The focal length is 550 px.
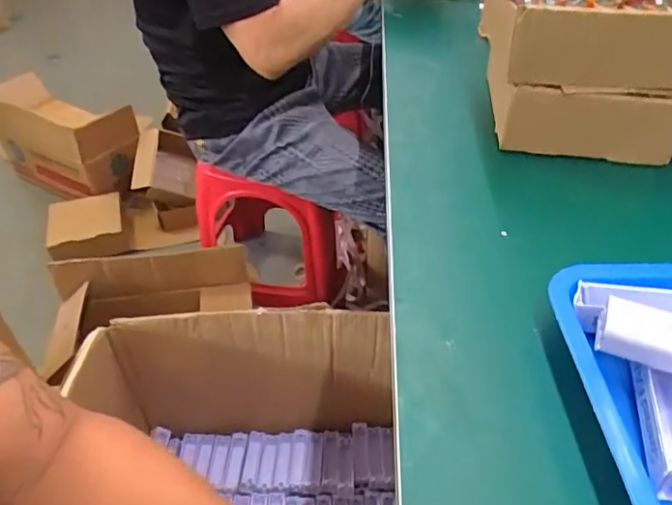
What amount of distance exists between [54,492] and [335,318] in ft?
1.801

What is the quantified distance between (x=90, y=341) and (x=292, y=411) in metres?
0.349

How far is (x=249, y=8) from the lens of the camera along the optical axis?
2.694 ft

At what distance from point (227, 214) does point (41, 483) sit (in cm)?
128.1

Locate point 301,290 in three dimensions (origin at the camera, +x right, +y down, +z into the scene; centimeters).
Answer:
(-7.7, 8.6, 124.2)

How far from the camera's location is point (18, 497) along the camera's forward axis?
0.311 m

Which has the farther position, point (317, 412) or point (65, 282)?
point (65, 282)

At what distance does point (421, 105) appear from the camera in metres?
0.655

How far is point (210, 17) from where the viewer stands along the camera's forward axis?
843 mm

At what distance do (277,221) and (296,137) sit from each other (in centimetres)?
69.9

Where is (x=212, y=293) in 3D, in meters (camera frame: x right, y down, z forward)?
(-0.266, 0.089, 1.214)

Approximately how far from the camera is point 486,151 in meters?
0.579

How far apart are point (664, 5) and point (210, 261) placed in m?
0.947

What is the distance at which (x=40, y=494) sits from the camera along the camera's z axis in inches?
12.12

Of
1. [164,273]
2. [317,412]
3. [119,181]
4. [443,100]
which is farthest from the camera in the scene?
[119,181]

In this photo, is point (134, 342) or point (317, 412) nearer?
point (134, 342)

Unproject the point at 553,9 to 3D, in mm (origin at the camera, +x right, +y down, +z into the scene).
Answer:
(206, -231, 499)

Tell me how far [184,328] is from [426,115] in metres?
0.482

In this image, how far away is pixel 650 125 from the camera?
537 millimetres

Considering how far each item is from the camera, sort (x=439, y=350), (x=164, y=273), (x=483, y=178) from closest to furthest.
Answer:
1. (x=439, y=350)
2. (x=483, y=178)
3. (x=164, y=273)

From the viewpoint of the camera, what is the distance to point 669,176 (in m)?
0.543

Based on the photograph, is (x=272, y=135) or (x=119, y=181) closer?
(x=272, y=135)

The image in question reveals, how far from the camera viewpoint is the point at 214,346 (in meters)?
0.879
